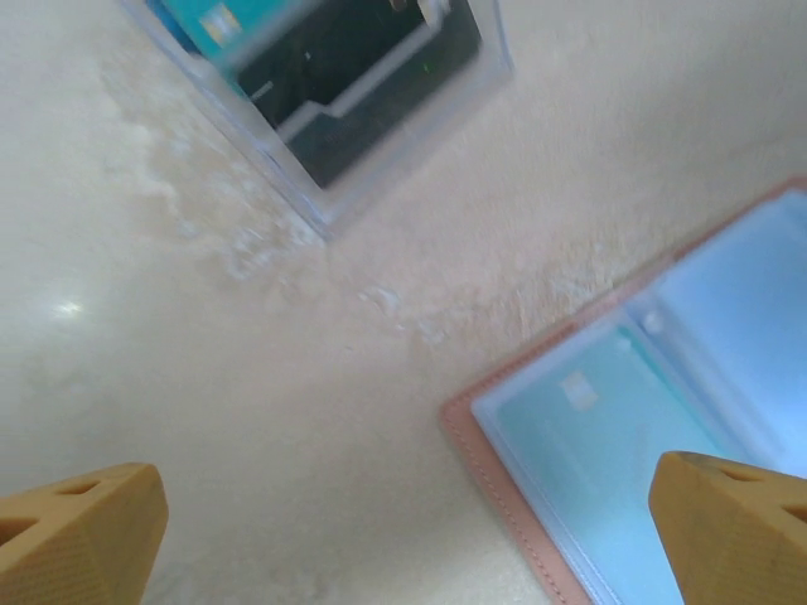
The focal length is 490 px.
**how much do we shift the wrist sideways to center the fingers on the card holder located at 498,473
In cm, please. A rough figure will do.**
Right by 3 cm

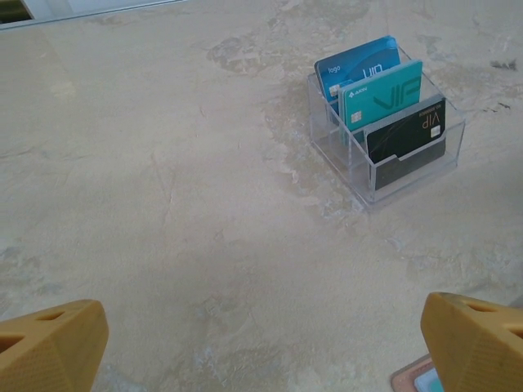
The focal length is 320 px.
**how much do we shift the wrist sideways to center the fingers on the stand located at 409,167
In cm, please. A rough figure will do.**
Right by 13 cm

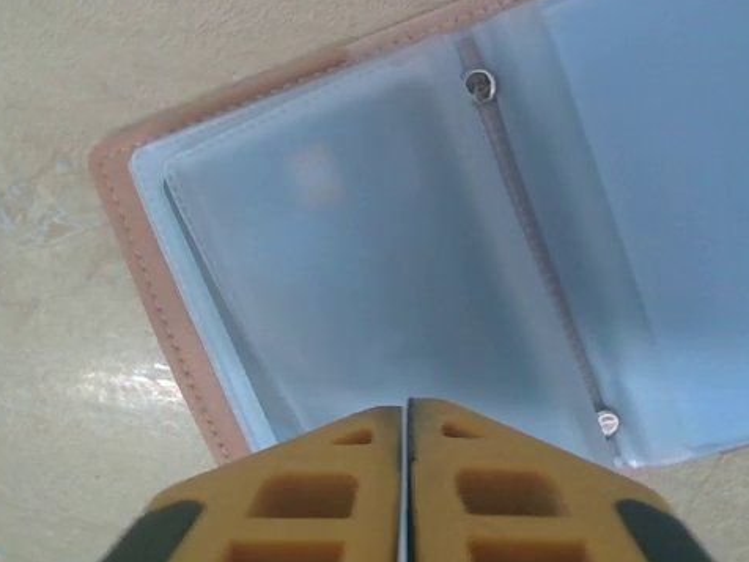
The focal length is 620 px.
**how much do we shift the wrist sideways to center the fingers on the card holder located at 645,148
In cm, please. A rough figure will do.**
Right by 4 cm

